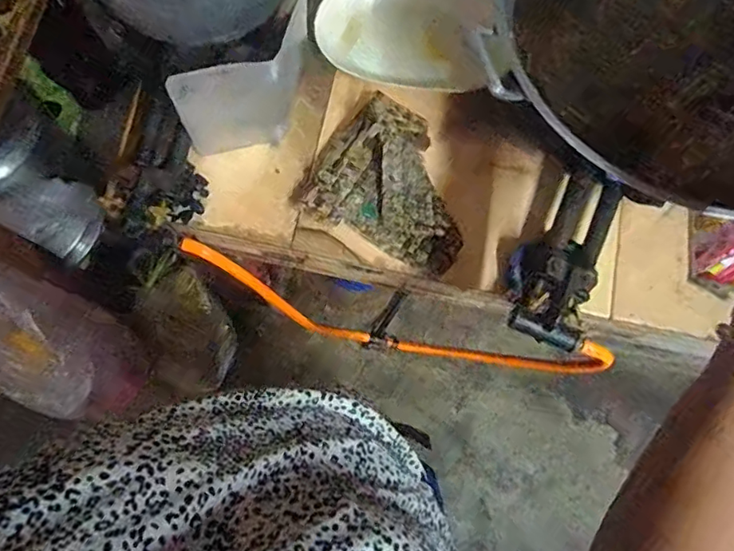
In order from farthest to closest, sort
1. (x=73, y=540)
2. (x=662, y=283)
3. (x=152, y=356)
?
(x=152, y=356) > (x=662, y=283) > (x=73, y=540)

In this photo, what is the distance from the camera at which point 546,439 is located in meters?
1.395

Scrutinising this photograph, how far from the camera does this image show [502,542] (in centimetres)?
131.8

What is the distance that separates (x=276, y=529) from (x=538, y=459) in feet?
4.060

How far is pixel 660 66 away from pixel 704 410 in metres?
0.395

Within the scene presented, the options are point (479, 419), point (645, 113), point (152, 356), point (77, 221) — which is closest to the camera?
point (645, 113)

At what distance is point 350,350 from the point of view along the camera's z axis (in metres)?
1.392

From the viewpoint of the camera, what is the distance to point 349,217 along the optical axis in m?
0.658

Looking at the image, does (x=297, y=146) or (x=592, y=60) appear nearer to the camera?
(x=592, y=60)

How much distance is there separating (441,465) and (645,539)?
3.485 ft

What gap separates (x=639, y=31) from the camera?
595 millimetres

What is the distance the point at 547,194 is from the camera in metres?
0.699

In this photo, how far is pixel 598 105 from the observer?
22.37 inches

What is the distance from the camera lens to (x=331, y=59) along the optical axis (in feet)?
2.417

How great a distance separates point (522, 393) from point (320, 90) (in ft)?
3.367

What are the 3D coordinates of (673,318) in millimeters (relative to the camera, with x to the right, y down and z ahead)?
(370, 52, 669)

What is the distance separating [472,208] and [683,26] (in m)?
0.293

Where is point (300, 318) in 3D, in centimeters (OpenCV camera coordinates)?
(-10.3, 6.6, 82.6)

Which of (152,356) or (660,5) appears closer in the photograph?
(660,5)

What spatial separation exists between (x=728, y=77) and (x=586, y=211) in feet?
0.625

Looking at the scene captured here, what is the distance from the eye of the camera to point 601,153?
1.774ft

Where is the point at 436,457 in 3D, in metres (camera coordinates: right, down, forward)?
(0.171, 0.456, 1.356)

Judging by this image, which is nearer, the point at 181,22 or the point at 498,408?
the point at 181,22
